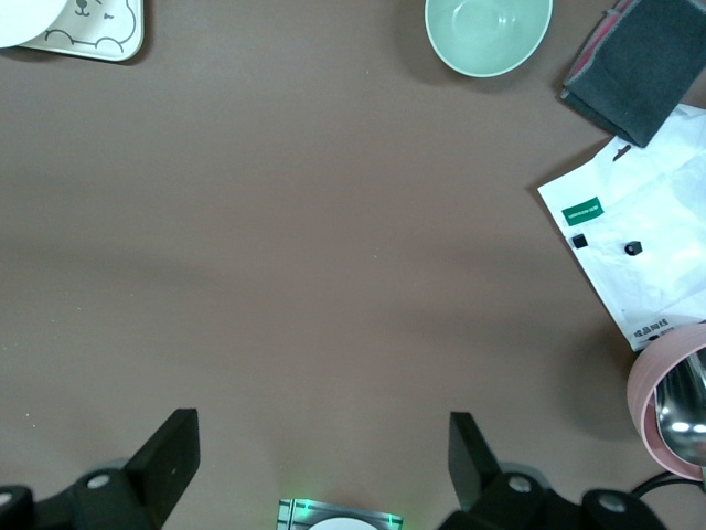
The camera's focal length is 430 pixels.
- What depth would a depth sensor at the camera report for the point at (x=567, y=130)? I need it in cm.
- 48.4 centimetres
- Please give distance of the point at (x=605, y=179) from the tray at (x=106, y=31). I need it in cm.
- 58.8 centimetres
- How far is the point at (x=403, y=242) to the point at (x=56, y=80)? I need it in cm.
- 44.9 centimetres
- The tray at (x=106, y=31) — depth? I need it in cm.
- 47.2 centimetres
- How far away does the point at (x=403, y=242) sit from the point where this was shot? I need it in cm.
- 53.3 centimetres
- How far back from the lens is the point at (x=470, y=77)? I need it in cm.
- 47.3 centimetres
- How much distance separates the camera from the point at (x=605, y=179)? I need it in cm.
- 48.7 centimetres
